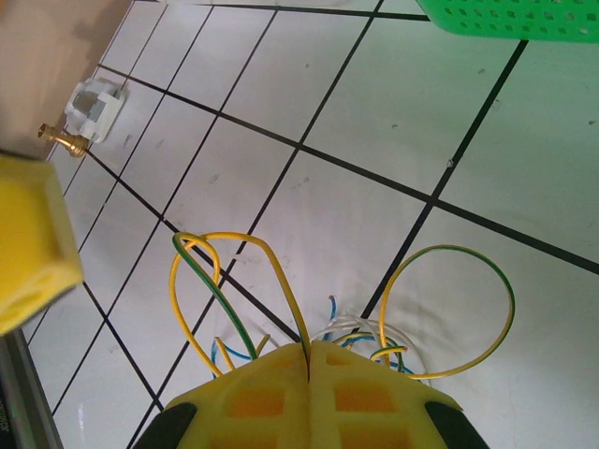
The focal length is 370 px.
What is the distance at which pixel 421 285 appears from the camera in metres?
0.176

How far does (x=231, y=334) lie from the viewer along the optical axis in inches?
9.17

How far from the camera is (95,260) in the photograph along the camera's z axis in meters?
0.353

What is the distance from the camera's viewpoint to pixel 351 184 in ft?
0.705

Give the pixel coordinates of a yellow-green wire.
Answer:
(281,281)

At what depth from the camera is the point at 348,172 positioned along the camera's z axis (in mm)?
218

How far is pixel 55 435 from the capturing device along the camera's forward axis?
0.306 m

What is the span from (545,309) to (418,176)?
0.275 ft

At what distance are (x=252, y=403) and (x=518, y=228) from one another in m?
0.141

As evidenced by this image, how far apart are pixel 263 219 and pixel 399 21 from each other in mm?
152

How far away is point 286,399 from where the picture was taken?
6.5 centimetres

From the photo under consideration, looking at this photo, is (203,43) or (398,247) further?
(203,43)

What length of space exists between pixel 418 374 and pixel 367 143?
127 millimetres

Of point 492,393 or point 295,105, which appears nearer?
point 492,393

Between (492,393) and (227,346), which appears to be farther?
(227,346)

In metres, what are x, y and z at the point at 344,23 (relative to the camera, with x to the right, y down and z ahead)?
(0.032, -0.142, 0.255)

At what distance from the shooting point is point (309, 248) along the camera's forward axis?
0.219m

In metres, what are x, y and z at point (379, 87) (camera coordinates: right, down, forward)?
(0.049, -0.086, 0.223)
